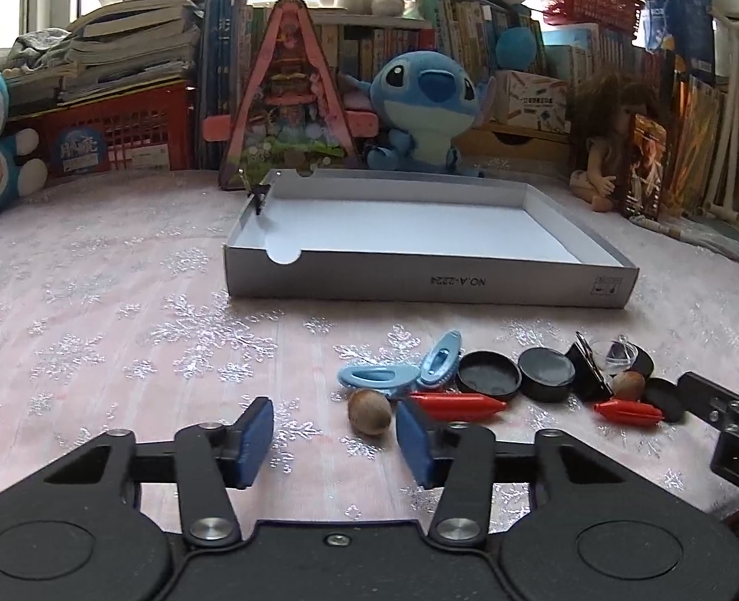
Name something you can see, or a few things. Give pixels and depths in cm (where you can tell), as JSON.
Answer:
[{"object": "clear cup", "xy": [620, 353]}, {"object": "red crate", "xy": [115, 136], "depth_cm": 50.8}, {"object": "black binder clip", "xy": [586, 370], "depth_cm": 20.1}, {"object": "brown nut", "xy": [370, 412], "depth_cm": 17.1}, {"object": "shallow grey cardboard box", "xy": [431, 288], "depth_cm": 27.0}, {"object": "red cone", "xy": [456, 404], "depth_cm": 18.0}]

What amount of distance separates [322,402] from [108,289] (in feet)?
0.611

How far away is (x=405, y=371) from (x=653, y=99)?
0.651 metres

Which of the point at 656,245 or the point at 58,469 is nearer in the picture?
the point at 58,469

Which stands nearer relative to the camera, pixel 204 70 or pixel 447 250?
pixel 447 250

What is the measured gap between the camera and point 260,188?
14.43 inches

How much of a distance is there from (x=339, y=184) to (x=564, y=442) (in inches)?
16.20

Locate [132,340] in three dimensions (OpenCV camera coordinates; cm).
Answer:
(-13.4, 2.3, 21.3)

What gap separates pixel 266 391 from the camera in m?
0.191

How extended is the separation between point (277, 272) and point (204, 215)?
183mm

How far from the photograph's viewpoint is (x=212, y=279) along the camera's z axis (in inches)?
11.03

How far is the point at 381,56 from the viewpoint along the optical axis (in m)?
0.580

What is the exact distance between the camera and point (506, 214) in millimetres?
457

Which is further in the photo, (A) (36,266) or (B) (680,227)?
(B) (680,227)

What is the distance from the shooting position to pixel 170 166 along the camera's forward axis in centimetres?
54.5

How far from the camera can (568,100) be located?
617 mm

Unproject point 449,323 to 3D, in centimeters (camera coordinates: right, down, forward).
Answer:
(4.9, 1.4, 25.4)

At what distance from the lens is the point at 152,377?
0.189 m
